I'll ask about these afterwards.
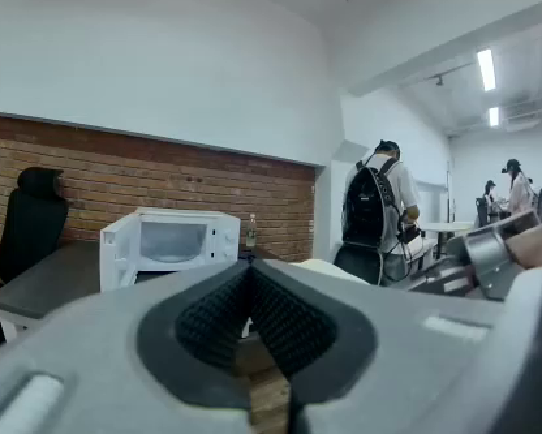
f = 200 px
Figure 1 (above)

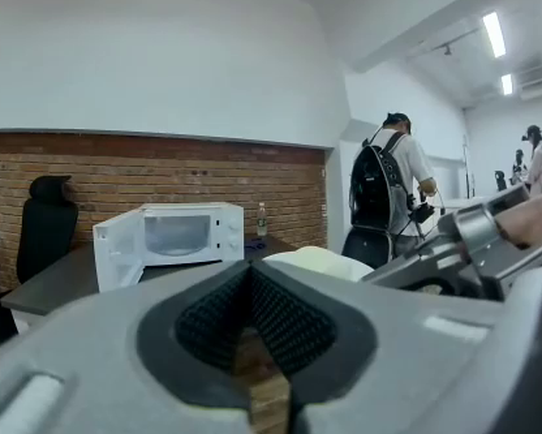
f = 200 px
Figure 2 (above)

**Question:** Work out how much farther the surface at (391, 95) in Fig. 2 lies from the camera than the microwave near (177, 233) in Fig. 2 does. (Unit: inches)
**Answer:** 36.1 in.

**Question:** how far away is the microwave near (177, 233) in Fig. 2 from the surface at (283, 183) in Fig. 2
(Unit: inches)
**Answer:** 34.9 in.

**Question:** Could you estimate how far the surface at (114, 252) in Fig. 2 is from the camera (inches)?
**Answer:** 16.3 in.

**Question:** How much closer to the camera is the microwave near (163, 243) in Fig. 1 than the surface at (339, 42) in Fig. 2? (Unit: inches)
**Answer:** 14.7 in.

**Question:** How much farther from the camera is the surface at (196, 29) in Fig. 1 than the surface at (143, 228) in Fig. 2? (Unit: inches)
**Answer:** 9.3 in.

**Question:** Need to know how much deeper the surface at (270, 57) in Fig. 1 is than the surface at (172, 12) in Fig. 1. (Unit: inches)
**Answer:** 18.7 in.

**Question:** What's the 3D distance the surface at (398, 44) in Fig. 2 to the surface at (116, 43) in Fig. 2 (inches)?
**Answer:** 82.8 in.

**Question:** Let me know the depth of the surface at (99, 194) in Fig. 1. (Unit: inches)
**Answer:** 37.4 in.

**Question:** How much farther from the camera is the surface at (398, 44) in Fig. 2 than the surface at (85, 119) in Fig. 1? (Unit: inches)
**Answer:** 11.8 in.

